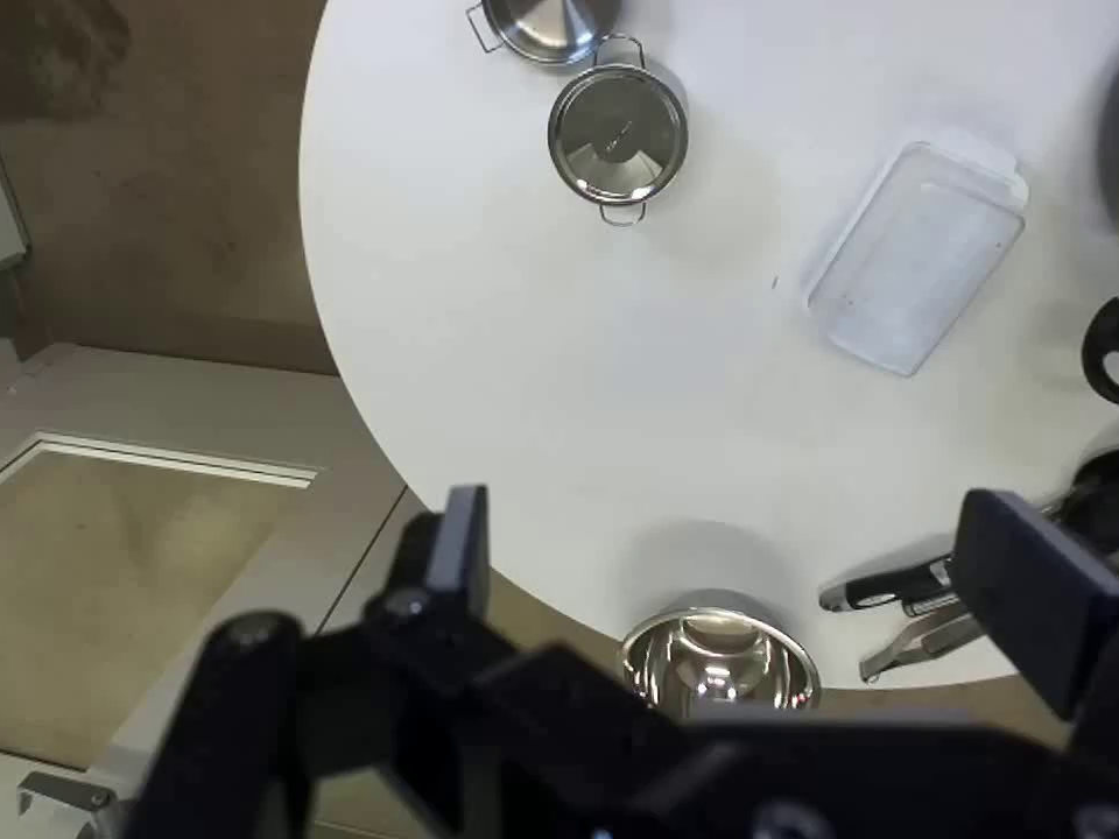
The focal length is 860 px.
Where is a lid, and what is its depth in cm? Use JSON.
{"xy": [617, 126], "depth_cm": 59.3}
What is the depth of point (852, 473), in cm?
77.4
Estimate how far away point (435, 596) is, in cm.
11.7
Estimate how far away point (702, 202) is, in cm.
67.5
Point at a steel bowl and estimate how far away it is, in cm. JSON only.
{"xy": [710, 654], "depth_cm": 86.9}
